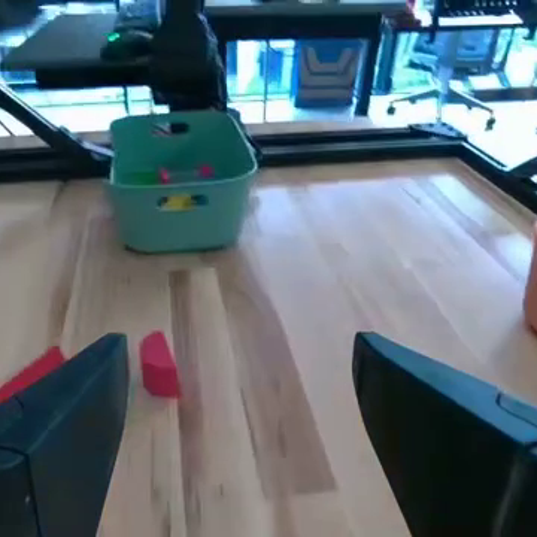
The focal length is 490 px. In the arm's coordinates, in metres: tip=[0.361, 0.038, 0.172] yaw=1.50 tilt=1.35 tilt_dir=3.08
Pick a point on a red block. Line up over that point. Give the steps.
Red block: pixel (158, 367)
Where the gripper would land: below the picture
Offset right in the picture ≈ -0.042 m
Offset up in the picture ≈ 0.151 m
Picture right, in the arm's axes = (cos(yaw), sin(yaw)) = (cos(1.50), sin(1.50)) = (0.071, 0.997)
Picture up, in the arm's axes = (-sin(yaw), cos(yaw)) = (-0.997, 0.071)
Move = offset right * picture right + offset up * picture up = -0.042 * (0.071, 0.997) + 0.151 * (-0.997, 0.071) = (-0.154, -0.031) m
New position = tip + move = (0.361, 0.038) + (-0.154, -0.031) = (0.207, 0.007) m
Distance to move = sqrt((-0.154)^2 + (-0.031)^2) = 0.157 m
Lined up already (within 0.02 m)? 0.157 >= 0.02, so no
